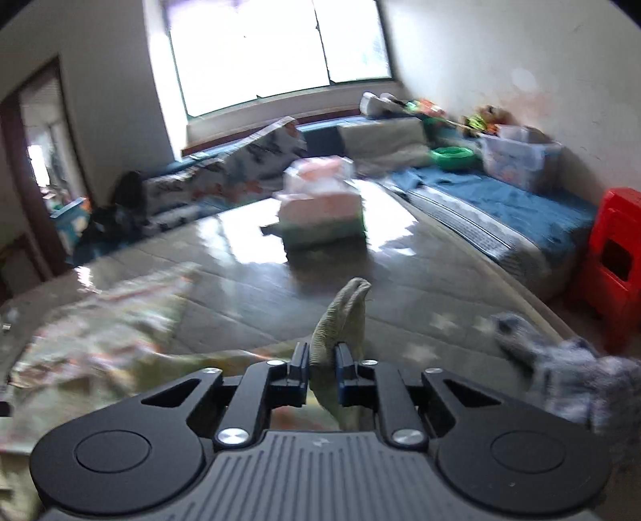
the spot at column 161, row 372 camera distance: 0.21 m
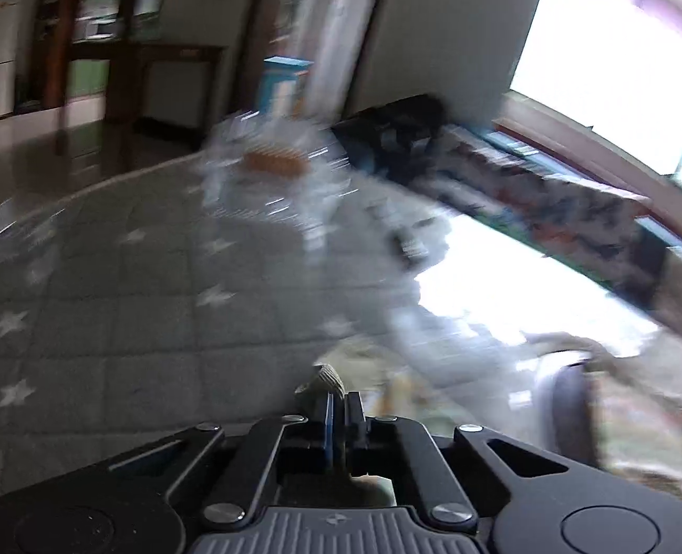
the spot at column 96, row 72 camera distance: 2.87 m
